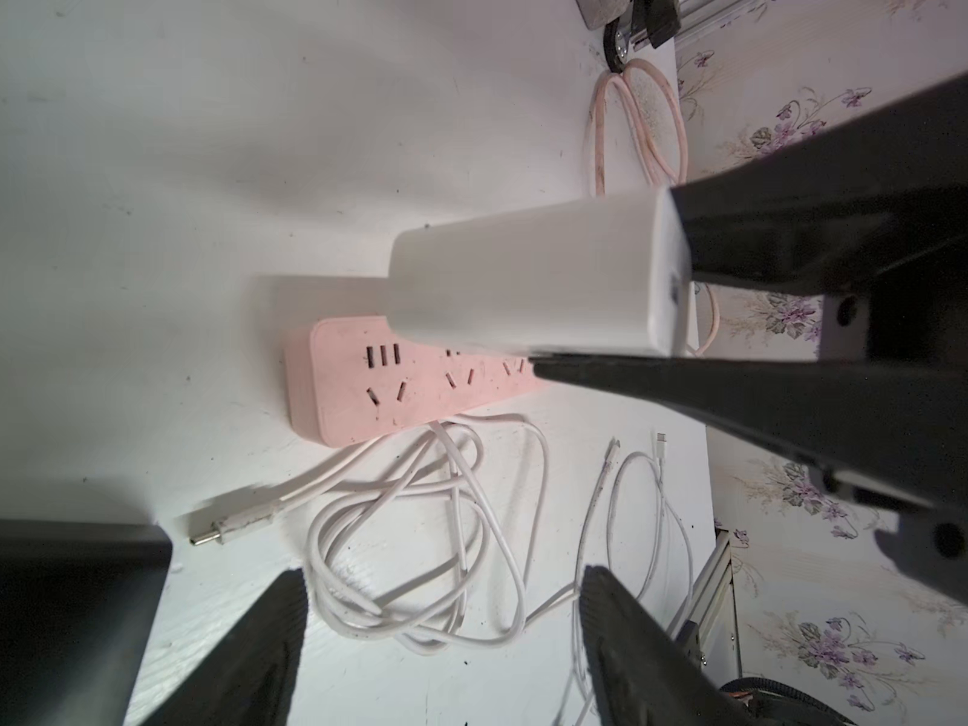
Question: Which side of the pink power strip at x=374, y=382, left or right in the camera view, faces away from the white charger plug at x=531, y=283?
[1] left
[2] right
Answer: 1

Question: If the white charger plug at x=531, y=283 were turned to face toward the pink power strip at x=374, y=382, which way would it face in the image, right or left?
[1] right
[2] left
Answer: 2

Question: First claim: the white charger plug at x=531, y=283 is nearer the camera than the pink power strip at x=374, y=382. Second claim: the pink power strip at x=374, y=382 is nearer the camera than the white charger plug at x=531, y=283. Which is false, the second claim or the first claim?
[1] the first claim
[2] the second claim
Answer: 2

